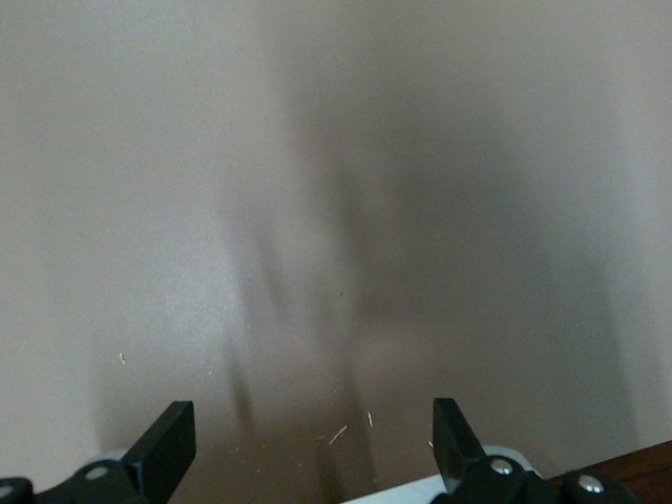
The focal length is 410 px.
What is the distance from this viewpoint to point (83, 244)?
25.4 cm

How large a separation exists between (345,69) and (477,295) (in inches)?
6.87

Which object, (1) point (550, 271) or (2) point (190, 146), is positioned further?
(1) point (550, 271)

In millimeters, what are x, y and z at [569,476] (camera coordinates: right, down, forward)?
(57, 54, 99)

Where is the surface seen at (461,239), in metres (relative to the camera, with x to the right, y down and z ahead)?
(0.083, -0.011, 0.277)

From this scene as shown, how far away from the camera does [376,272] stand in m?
0.272

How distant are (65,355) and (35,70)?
0.177m

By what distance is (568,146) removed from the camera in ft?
0.919

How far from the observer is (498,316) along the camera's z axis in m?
0.281

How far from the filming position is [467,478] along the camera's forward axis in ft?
0.331

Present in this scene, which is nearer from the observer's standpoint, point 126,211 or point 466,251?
point 126,211

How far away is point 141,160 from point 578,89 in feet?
0.970

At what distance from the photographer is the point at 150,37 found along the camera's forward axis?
0.825 feet

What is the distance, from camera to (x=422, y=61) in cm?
26.8

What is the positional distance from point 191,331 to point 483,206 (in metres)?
0.211

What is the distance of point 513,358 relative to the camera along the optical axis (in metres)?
0.284

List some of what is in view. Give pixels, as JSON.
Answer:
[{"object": "handle", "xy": [421, 491]}]
